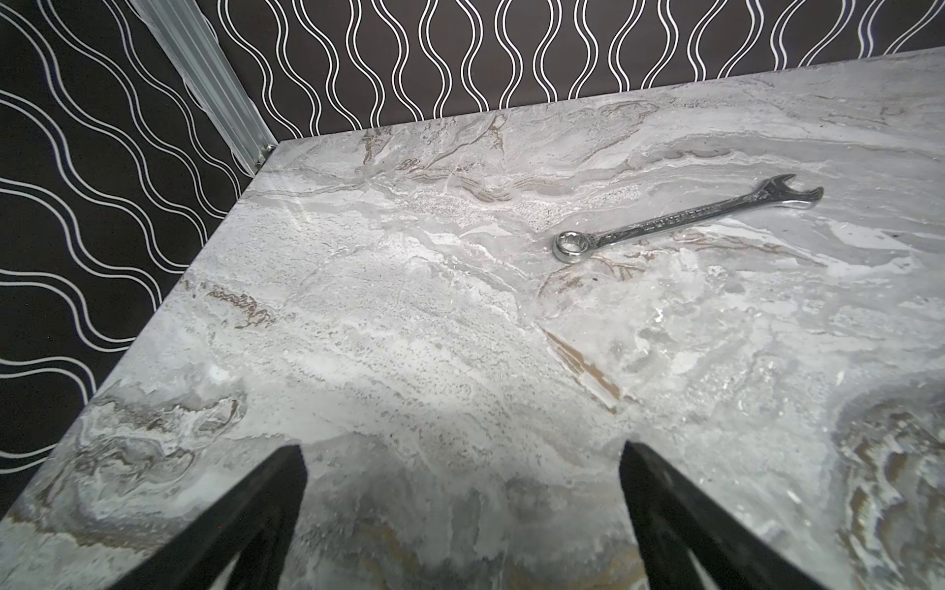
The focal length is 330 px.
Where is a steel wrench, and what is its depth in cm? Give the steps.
Position in the image: (685, 217)
Edge pixels: (552, 248), (797, 190)
Size in the image = √((797 - 552)² + (248 - 190)²) = 252 px
Physical size ≈ 17.1 cm
Distance = focal length · physical size / size in the image = 330 · 17.1 / 252 = 22.4 cm
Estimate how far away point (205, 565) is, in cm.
6.2
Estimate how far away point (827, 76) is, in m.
0.309
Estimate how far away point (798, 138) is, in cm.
25.8
